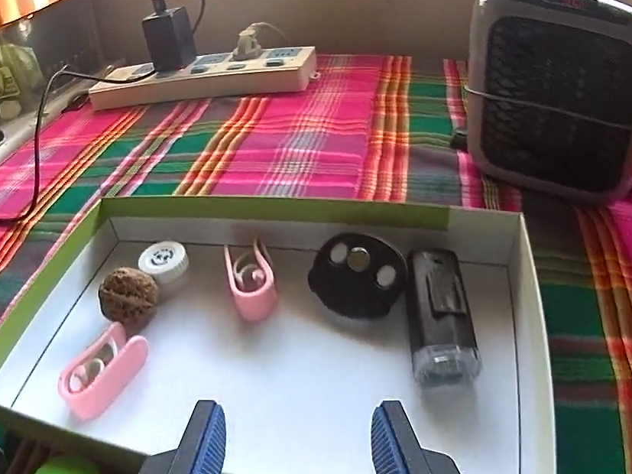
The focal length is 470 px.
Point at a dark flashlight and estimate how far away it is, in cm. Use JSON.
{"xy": [439, 319], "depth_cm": 18.8}
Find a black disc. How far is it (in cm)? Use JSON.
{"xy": [359, 277], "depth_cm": 21.7}
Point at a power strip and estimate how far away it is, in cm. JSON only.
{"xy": [206, 78], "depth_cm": 43.2}
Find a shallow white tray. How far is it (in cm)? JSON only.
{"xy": [535, 334], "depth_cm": 16.8}
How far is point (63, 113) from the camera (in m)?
0.509
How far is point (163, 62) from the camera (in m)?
0.449
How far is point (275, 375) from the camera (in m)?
0.205
